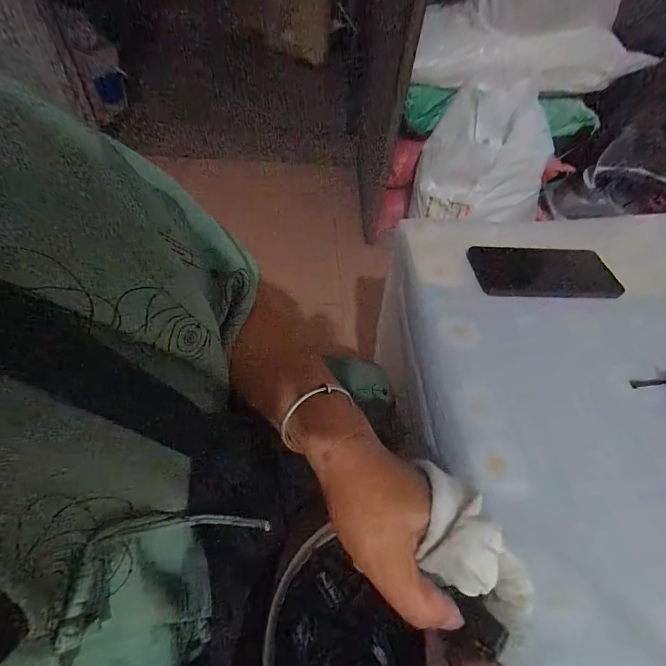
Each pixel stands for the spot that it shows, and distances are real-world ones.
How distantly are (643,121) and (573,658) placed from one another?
1405 mm

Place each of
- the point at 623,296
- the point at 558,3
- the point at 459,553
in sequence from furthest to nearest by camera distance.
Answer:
the point at 558,3
the point at 623,296
the point at 459,553

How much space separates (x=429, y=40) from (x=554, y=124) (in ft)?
1.484

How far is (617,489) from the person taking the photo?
294 mm

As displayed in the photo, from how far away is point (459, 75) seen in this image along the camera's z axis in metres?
1.074

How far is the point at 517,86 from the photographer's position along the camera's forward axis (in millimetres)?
1030

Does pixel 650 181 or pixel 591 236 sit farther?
pixel 650 181

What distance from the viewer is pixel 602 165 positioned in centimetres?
119.1

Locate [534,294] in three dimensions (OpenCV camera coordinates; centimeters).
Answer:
(22.8, -4.4, 41.5)

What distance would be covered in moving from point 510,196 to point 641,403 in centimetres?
79.4

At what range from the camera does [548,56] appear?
1000 mm

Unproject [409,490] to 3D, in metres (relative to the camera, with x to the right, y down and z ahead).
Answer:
(0.042, 0.087, 0.202)

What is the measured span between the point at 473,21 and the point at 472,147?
0.313 m

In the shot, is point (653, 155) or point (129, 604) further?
point (653, 155)

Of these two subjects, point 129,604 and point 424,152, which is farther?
point 424,152

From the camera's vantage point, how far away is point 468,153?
1.007m

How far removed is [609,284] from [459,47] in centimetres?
92.4

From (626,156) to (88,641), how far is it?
5.204 feet

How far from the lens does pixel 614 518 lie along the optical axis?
27.8cm

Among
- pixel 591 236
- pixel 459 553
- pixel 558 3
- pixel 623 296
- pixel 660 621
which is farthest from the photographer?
pixel 558 3

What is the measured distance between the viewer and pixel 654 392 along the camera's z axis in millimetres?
348

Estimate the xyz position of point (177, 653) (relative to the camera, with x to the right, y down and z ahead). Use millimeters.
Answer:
(-93, 191, 219)

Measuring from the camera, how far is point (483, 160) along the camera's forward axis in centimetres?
98.6
